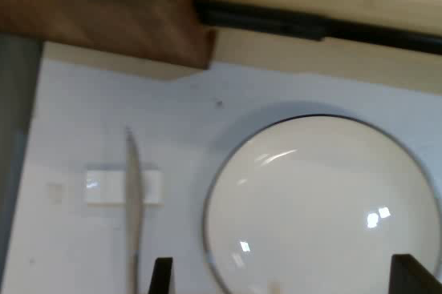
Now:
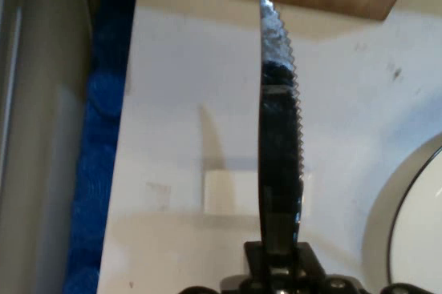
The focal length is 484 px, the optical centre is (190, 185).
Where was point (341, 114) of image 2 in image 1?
[182, 132]
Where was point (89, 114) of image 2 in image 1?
hidden
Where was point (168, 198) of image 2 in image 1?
[61, 194]
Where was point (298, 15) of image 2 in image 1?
[153, 64]
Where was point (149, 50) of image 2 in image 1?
[52, 87]
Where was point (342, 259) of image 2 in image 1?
[183, 237]
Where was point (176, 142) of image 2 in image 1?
[69, 153]
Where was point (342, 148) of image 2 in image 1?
[183, 156]
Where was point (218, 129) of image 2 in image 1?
[99, 143]
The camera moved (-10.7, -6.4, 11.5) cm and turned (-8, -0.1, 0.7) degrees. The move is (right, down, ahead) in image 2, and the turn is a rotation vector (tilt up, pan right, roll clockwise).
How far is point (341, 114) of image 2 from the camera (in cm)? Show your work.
Match in image 1: (182, 132)
Lens distortion: small
With the camera's turn undone = (182, 132) rotated by (8, 0.1, -0.7) degrees = (182, 62)
Parallax in x = 182 - 341 = -159 px
Pixels from centre = 182 - 190 = -8 px
Depth = (focal length · move right - pixels from centre · move ahead) / parallax = (484 · (-10.7) - (-8) · 11.5) / (-159) = (-5178.8 - (-92)) / (-159) = -5086.8 / (-159) = 32.0 cm
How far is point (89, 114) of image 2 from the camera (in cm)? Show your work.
Match in image 1: hidden, so can't triangulate
Depth ≈ 61.1 cm
